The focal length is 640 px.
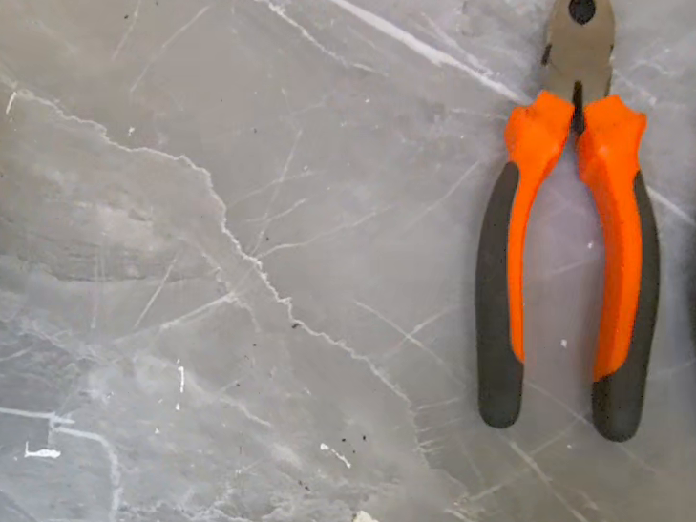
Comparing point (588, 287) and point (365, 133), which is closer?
point (588, 287)

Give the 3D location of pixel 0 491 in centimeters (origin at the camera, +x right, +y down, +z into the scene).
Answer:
(-12.4, 7.7, 20.9)

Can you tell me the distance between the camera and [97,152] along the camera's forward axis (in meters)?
0.26

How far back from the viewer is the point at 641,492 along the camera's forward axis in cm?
20.2

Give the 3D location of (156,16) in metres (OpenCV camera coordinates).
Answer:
(-0.084, -0.096, 0.288)

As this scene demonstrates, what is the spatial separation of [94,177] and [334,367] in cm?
12.3

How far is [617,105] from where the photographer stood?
23.6 centimetres

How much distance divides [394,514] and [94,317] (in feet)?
0.42

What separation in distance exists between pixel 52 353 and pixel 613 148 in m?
0.21

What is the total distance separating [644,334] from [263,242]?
0.425 feet

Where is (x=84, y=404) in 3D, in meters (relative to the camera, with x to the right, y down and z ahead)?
(-0.096, 0.049, 0.220)

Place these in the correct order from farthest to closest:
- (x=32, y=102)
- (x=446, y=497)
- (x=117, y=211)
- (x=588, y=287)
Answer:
1. (x=32, y=102)
2. (x=117, y=211)
3. (x=588, y=287)
4. (x=446, y=497)

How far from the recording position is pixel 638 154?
0.25 metres

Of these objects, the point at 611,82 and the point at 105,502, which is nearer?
the point at 105,502

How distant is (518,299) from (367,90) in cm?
10.3

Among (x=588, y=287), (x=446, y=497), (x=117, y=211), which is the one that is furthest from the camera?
(x=117, y=211)

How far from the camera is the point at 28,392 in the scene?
223 millimetres

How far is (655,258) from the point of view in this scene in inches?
8.46

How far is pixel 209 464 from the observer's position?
0.21 meters

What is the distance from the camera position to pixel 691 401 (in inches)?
8.38

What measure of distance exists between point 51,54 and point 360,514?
0.735 ft

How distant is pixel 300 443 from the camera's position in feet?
0.69

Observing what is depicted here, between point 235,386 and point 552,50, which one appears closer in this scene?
point 235,386
